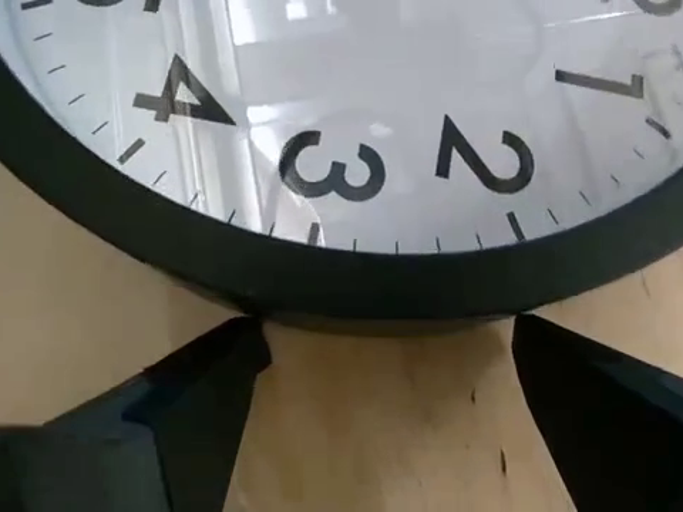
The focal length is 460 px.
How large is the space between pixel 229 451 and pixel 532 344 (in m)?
0.065

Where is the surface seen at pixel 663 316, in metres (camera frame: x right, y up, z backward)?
(0.084, -0.016, -0.118)

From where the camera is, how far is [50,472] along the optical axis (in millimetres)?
44

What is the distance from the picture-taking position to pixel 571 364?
82mm

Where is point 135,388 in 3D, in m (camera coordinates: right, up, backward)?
(-0.031, -0.020, -0.070)

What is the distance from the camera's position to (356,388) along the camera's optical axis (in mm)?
112

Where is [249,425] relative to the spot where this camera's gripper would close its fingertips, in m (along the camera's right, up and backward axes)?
(-0.034, -0.021, 0.000)

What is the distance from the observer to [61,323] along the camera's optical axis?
0.366 feet

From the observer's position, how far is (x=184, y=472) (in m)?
0.071

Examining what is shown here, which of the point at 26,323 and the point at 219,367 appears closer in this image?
the point at 219,367

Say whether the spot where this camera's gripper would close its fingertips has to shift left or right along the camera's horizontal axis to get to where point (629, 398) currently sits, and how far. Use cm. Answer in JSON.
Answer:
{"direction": "right", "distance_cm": 3.1}

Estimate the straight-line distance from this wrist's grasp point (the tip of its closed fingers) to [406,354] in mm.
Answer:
8

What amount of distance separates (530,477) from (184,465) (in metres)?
0.082

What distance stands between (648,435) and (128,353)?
10.5cm

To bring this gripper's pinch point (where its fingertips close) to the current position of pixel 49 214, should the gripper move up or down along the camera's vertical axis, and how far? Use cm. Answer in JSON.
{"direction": "up", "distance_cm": 2.9}

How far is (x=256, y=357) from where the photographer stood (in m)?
0.105

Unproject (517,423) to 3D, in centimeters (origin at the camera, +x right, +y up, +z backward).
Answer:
(4.3, -4.1, -11.1)

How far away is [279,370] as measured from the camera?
112 mm

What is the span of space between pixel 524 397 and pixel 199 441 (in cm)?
6.9

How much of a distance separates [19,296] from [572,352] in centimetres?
12.4

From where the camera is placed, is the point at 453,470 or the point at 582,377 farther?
the point at 453,470

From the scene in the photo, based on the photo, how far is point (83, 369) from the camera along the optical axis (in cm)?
11.0

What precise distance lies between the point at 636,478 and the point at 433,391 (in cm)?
5.0

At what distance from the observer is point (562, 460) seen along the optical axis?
86mm
